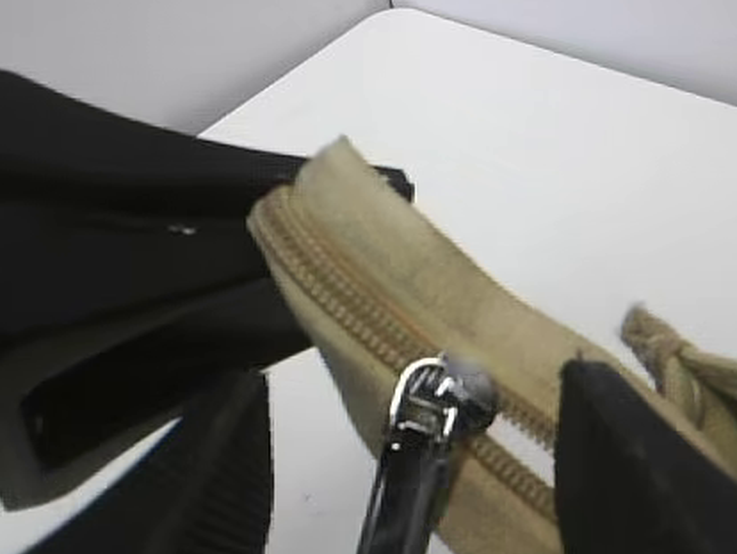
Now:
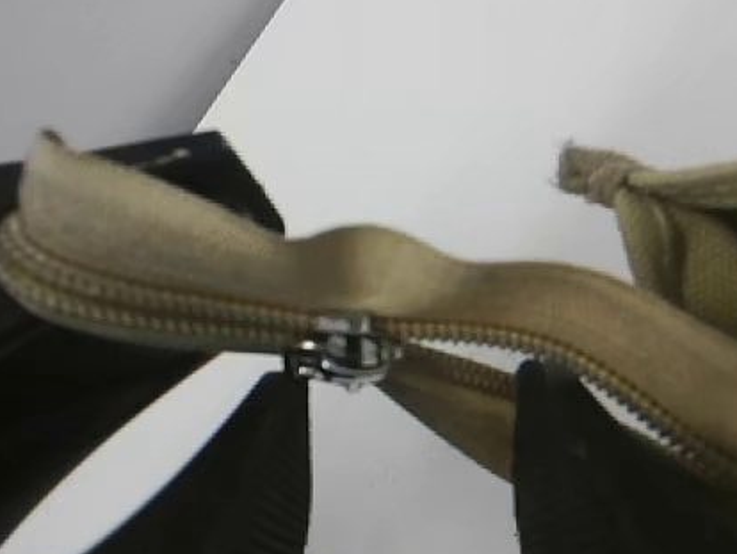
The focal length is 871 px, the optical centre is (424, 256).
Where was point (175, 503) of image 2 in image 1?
on the gripper
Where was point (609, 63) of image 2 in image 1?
[527, 285]
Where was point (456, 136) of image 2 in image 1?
hidden
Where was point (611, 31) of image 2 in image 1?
[534, 259]
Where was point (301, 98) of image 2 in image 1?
hidden
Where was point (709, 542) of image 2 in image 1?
on the gripper
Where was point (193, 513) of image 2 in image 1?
on the gripper
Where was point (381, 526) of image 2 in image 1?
out of view
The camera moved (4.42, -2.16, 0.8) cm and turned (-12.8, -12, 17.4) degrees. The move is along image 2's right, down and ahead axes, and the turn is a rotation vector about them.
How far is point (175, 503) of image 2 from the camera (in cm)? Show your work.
In image 1: it moves with the camera, so can't triangulate
Depth by eye ≈ 8.4 cm
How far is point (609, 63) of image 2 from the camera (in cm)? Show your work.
In image 1: (527, 285)
Lens distortion: small
Without the rotation = (527, 285) rotated by (12.8, 12, -17.4) degrees = (695, 23)
Disparity in x = 695 - 609 = 86 px
Pixels from centre = 695 - 424 = 271 px
Depth = (focal length · move right - pixels from centre · move ahead) / disparity = (871 · 4.42 - 271 · 0.8) / 86 = (3849.82 - 216.8) / 86 = 3633.02 / 86 = 42.2 cm
